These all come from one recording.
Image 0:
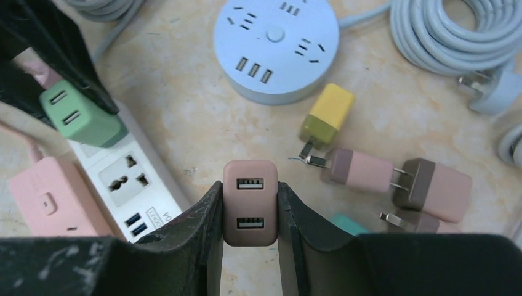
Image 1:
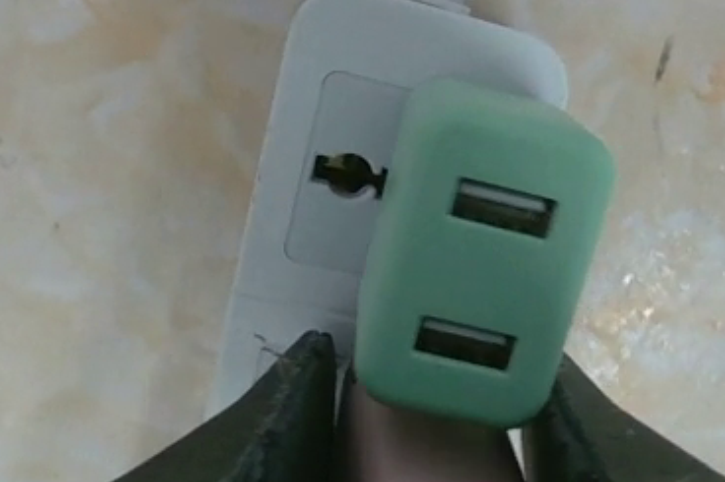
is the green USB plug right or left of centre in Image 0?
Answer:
left
